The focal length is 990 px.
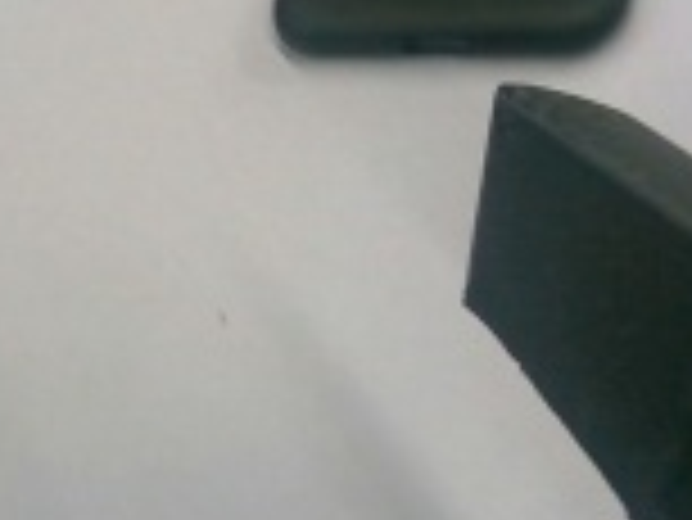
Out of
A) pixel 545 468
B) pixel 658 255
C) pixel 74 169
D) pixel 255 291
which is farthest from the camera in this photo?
pixel 74 169

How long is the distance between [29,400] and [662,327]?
15.9cm

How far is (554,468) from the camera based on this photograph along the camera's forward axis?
0.621 feet

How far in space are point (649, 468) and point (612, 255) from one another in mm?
19

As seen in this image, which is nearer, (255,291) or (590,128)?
(590,128)

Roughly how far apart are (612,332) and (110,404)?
0.452ft

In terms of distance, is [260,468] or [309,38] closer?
[260,468]

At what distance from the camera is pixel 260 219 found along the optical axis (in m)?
0.22

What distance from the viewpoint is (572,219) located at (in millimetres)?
102

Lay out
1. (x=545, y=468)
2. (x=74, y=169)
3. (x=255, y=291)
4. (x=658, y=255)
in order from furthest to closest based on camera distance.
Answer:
(x=74, y=169)
(x=255, y=291)
(x=545, y=468)
(x=658, y=255)

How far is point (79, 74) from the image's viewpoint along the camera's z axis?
0.25 meters

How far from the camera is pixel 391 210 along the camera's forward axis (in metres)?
0.22

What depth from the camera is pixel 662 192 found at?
0.09 meters

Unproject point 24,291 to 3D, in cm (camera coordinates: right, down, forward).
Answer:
(-7.7, 0.8, 22.8)

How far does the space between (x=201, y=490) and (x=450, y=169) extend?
3.33 inches

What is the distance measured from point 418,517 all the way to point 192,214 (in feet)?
0.27

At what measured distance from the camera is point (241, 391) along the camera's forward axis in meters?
0.21

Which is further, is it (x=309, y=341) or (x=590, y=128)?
(x=309, y=341)

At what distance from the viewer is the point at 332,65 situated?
0.24 m

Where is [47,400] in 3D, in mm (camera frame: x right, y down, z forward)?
(-66, 32, 215)

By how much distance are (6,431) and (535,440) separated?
110mm

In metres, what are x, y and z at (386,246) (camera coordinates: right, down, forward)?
(0.007, -0.003, 0.214)

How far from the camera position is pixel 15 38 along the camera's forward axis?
26.4 centimetres
